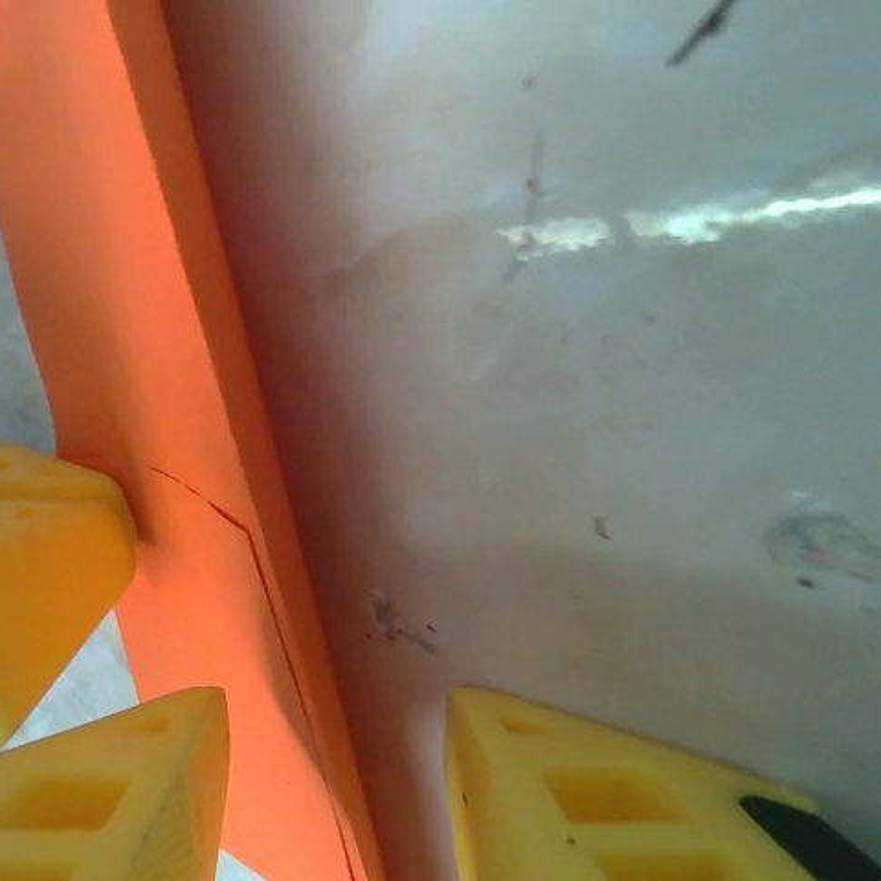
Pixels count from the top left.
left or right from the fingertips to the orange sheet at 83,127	left
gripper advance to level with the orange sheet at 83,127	0.04 metres
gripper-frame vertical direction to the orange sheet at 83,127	up
